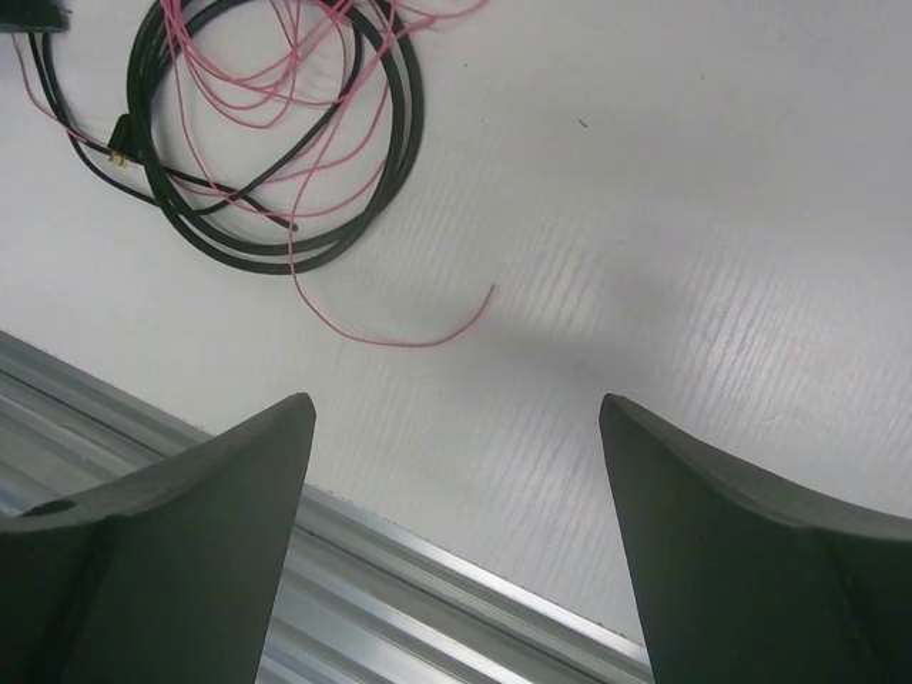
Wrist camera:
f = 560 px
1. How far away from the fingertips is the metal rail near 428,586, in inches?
6in.
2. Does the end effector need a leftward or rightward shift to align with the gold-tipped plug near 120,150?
Left, as far as I can tell.
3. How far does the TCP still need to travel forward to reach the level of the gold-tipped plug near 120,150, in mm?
179mm or so.
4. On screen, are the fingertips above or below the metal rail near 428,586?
The fingertips appear above the metal rail near 428,586 in the shot.
